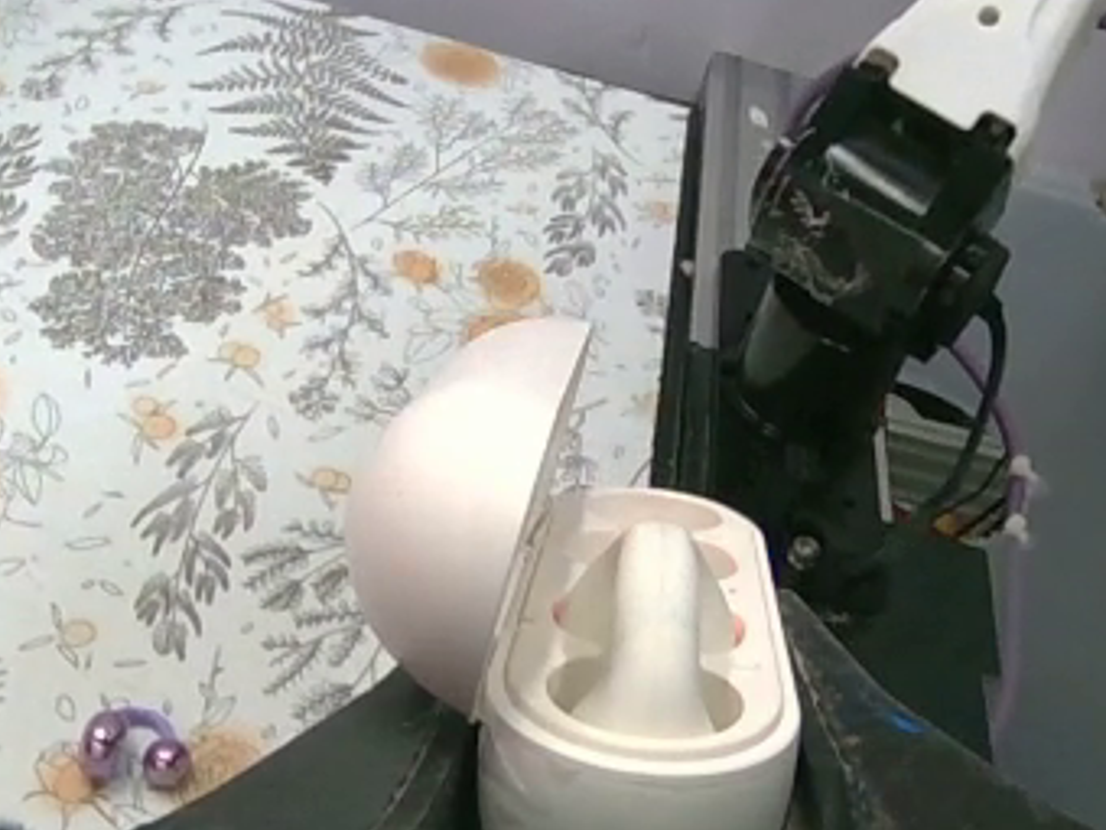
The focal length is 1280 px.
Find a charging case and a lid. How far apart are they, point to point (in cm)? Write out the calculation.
Charging case: at (600, 623), depth ≈ 10.5 cm
Lid: at (440, 509), depth ≈ 9.7 cm
Difference across the image ≈ 1.5 cm
Depth difference = 10.5 - 9.7 = 0.8 cm
Distance = √(difference across the image² + depth difference²) = √(1.5² + 0.8²) = 1.7 cm
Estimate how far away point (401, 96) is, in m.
0.627
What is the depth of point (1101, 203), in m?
0.752
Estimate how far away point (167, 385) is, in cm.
45.5
